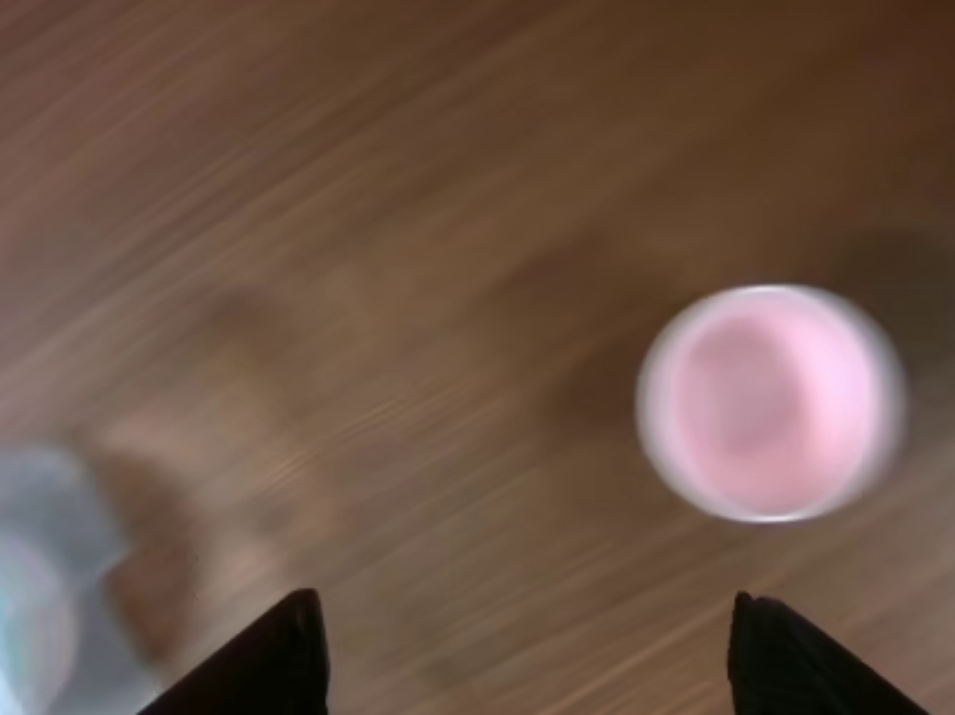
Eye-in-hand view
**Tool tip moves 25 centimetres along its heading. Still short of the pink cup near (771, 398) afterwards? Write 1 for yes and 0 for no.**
0

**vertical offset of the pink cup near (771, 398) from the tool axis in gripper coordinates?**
6.8 centimetres down

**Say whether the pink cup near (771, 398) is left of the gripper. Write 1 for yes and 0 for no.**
0

